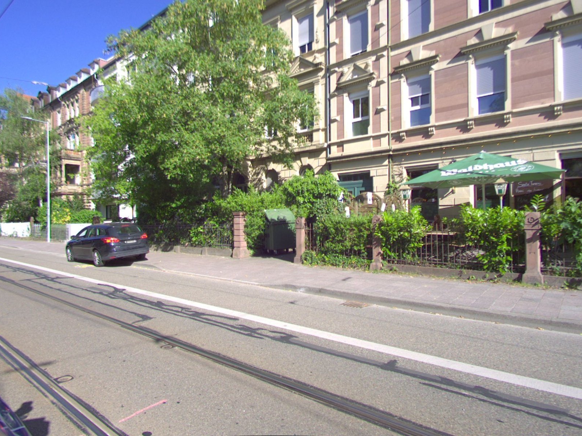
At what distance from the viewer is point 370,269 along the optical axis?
9.90 metres

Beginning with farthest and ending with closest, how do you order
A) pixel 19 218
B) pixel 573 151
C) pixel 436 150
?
pixel 19 218 > pixel 436 150 > pixel 573 151

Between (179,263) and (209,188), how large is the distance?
475 cm

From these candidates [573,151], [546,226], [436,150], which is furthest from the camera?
[436,150]

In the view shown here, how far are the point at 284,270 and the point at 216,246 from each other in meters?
4.46

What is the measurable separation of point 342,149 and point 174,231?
8656 mm

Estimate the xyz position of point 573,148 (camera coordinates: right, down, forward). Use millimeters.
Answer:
(9077, -2184, 12060)

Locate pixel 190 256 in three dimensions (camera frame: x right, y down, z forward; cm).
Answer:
(-428, 159, 1526)

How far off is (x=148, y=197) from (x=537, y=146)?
53.2ft

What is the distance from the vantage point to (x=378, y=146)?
16146mm

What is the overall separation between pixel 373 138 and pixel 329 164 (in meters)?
2.41

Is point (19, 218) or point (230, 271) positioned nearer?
point (230, 271)

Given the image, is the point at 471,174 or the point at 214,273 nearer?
the point at 471,174

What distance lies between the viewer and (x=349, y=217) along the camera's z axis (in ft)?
34.7

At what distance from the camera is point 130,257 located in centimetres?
1210

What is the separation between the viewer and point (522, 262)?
8080 millimetres

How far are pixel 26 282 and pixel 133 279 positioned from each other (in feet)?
8.79

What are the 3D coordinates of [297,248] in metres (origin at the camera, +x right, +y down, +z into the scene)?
(0.22, 1.15, 14.08)

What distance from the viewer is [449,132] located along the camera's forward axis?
47.3 feet

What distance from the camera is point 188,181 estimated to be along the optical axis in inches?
613

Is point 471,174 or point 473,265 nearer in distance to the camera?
point 473,265

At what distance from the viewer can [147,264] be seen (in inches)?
515

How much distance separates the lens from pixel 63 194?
3532 centimetres
